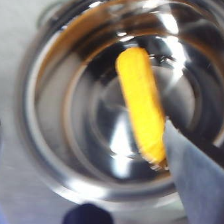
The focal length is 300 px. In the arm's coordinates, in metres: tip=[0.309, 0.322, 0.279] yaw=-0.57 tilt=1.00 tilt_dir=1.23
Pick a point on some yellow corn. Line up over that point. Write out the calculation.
Yellow corn: pixel (141, 103)
Going straight down, the gripper lands at: (157, 213)
Error right in the picture ≈ 0.005 m (as if seen from straight overhead; perspective puts the point's pixel left of the landing spot)
Error up in the picture ≈ 0.097 m
Picture right, in the arm's axes = (cos(yaw), sin(yaw)) = (cos(-0.57), sin(-0.57)) = (0.842, -0.540)
Picture up, in the arm's axes = (-sin(yaw), cos(yaw)) = (0.540, 0.842)
Move = error right × picture right + error up × picture up = 0.005 × (0.842, -0.540) + 0.097 × (0.540, 0.842) = (0.057, 0.079) m
New position = tip + move = (0.309, 0.322) + (0.057, 0.079) = (0.366, 0.401) m
Distance to move = √(0.057² + 0.079²) = 0.097 m
Lined up already (within 0.02 m)? 0.097 ≥ 0.02, so no
